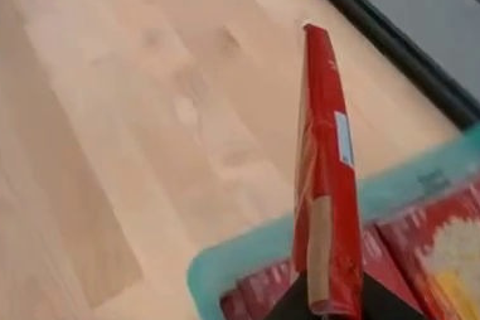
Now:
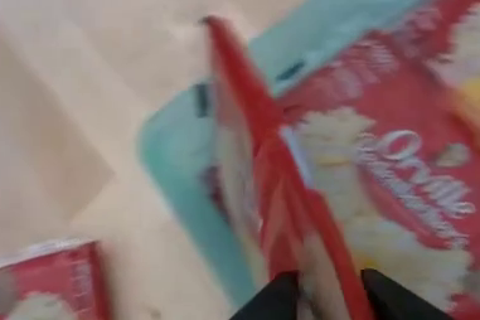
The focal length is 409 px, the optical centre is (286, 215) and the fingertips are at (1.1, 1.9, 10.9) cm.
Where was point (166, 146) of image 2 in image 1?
[202, 272]
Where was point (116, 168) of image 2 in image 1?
[146, 274]
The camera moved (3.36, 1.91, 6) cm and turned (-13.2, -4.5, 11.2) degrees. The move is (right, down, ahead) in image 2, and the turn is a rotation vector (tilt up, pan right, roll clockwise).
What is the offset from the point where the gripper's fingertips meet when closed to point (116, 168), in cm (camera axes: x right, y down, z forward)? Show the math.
Same point in image 1: (146, 274)
Lens distortion: small
Without the rotation = (146, 274) rotated by (13.2, 4.5, -11.2) degrees = (187, 202)
Disparity in x = 187 - 116 = 71 px
Pixels from centre = 187 - 286 = -99 px
Depth = (focal length * move right - pixels from centre * move ahead) / disparity = (409 * 3.36 - (-99) * 6) / 71 = (1374.24 - (-594)) / 71 = 1968.24 / 71 = 27.7 cm
Right of the camera = (x - centre x) * depth / focal length = (116 - 286) * 27.7 / 409 = -11.5 cm
Down from the camera = (y - centre y) * depth / focal length = (168 - 215) * 27.7 / 409 = -3.2 cm
Offset = (right, down, depth) - fingertips = (-11.5, -3.2, 27.7) - (1.1, 1.9, 10.9) = (-12.6, -5.1, 16.8) cm
Would the fingertips close on that exact spot? no
